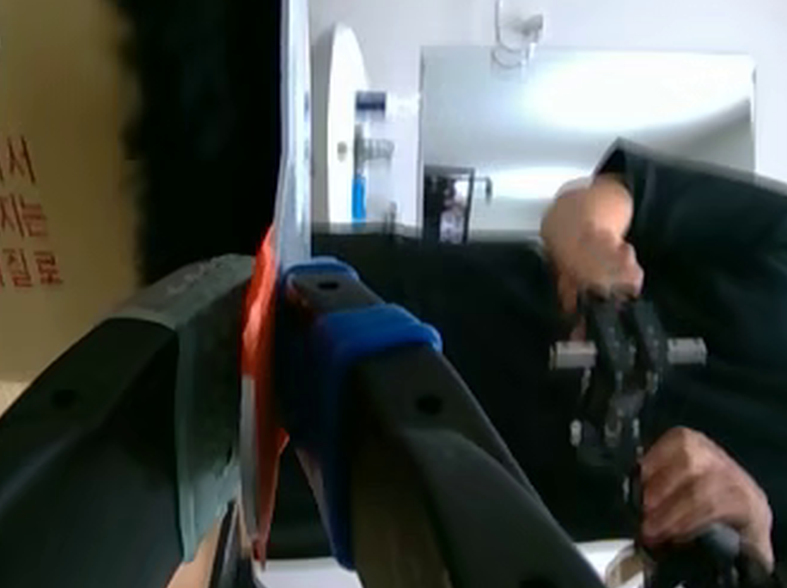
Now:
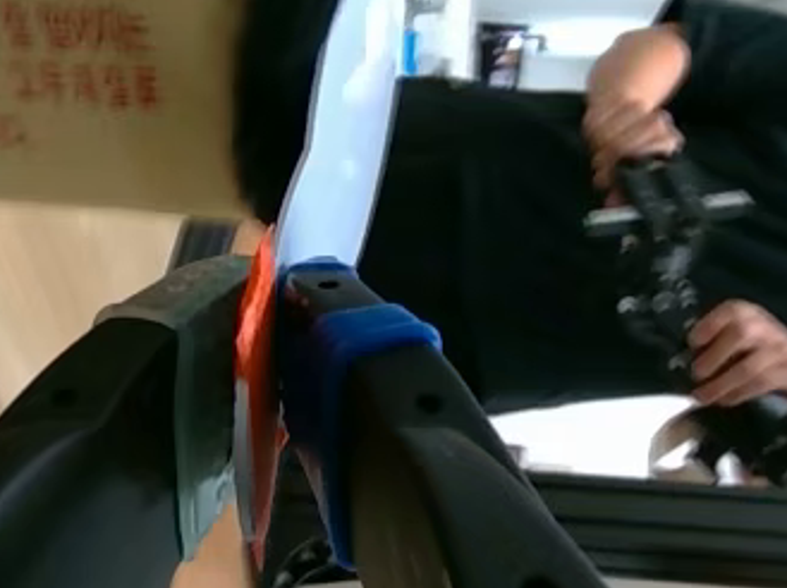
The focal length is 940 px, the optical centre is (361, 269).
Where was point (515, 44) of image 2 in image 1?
[462, 188]
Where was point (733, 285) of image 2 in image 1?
[681, 421]
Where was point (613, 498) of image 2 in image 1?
out of view
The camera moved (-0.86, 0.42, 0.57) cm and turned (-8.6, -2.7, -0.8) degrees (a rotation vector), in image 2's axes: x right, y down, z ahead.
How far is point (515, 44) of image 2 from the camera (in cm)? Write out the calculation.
Match in image 1: (462, 188)
Lens distortion: small
With the camera's turn undone = (462, 188) rotated by (8.6, 2.7, 0.8) degrees = (512, 44)
Parallax in x = 512 - 515 = -3 px, too small to triangulate
Estimated depth ≈ 248.7 cm
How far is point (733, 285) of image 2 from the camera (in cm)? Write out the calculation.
Match in image 1: (681, 421)
Lens distortion: small
With the camera's turn undone = (681, 421) rotated by (8.6, 2.7, 0.8) degrees = (725, 285)
Parallax in x = 725 - 733 = -8 px, too small to triangulate
Estimated depth ≈ 91.3 cm
